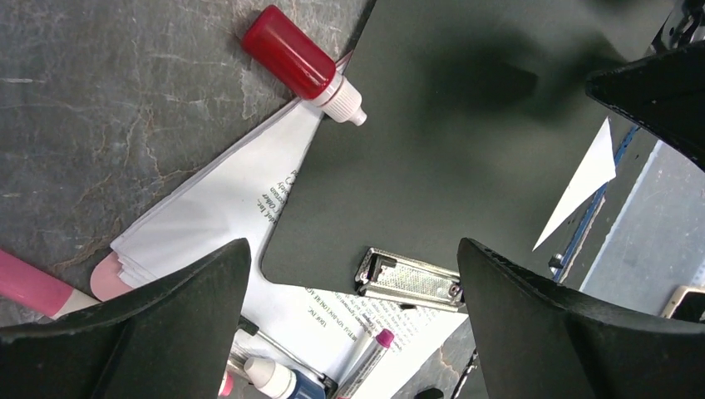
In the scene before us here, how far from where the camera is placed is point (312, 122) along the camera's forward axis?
0.165m

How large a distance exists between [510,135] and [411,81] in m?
0.090

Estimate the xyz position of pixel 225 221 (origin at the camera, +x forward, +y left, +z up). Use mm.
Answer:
(160, 59, -9)

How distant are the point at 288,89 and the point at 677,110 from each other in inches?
7.71

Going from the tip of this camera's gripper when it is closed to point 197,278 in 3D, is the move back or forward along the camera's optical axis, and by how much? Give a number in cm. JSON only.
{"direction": "back", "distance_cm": 4.9}

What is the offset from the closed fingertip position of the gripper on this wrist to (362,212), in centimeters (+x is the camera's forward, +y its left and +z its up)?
(4.6, -0.4, 1.2)

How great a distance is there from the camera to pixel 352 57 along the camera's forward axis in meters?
0.163

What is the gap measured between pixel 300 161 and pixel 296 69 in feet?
0.146

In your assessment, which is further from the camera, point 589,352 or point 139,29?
point 139,29

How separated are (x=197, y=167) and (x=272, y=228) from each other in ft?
0.144

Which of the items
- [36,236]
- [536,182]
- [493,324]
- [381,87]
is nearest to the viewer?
[493,324]

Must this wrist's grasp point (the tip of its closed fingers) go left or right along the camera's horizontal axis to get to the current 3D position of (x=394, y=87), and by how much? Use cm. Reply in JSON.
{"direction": "right", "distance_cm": 2.0}

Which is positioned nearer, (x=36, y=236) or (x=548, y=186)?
(x=36, y=236)

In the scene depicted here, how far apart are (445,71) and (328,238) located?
0.107 meters

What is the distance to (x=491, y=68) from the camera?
0.205 m

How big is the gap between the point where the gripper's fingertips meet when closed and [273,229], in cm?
4.6

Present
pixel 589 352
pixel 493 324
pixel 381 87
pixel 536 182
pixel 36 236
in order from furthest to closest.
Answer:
1. pixel 536 182
2. pixel 381 87
3. pixel 36 236
4. pixel 493 324
5. pixel 589 352

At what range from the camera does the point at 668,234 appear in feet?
1.440

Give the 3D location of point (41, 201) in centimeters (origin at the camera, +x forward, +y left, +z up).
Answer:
(12.9, 11.5, 0.0)

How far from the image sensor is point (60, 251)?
0.450 ft

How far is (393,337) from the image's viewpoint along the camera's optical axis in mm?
223

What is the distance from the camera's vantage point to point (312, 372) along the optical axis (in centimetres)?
21.8

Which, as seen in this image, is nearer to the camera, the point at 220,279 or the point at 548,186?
the point at 220,279

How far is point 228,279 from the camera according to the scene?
0.123m

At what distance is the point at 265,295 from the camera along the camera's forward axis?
0.603ft

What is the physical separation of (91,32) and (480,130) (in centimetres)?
19.2

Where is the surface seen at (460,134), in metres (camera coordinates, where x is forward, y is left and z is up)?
(0.211, -0.060, 0.039)
